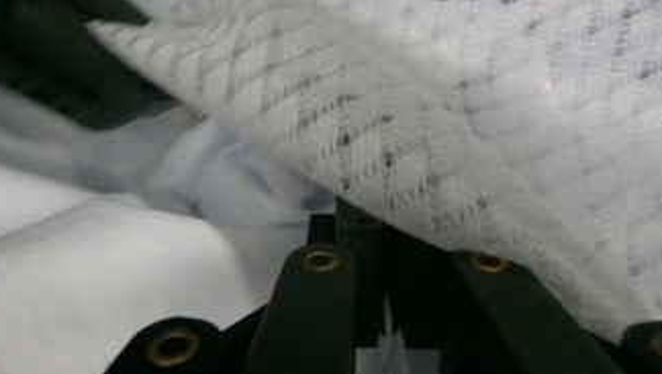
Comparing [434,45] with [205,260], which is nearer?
[205,260]

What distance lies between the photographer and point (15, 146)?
0.533ft

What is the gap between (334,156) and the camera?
8.7cm

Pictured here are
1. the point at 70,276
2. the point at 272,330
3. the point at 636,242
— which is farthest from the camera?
the point at 636,242

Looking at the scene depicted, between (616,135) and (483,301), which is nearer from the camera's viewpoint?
(483,301)

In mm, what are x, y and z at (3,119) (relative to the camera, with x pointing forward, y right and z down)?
(163, -120, -25)

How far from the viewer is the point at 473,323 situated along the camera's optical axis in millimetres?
63

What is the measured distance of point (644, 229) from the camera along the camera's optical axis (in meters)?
0.165

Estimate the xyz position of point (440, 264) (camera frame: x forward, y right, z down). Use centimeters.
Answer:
(7.8, 1.9, 1.4)

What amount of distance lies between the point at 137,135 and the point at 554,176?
0.155 metres

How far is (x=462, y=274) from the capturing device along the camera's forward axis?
0.068 m

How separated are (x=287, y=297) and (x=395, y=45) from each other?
4.89 inches

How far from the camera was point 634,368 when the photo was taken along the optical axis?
0.182 feet

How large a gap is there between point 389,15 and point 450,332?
0.126 m

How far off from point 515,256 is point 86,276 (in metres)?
0.109

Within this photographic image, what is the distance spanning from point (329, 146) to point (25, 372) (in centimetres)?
9.6

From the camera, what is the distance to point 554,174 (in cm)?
16.7

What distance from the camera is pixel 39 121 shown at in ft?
0.540

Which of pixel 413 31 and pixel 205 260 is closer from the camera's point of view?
pixel 205 260

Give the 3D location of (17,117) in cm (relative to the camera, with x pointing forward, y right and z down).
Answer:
(16.4, -11.5, -2.6)

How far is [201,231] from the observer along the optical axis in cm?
13.4

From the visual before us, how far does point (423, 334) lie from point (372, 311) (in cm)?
1.0

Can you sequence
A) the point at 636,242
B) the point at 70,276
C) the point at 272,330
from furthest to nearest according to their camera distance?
the point at 636,242
the point at 70,276
the point at 272,330
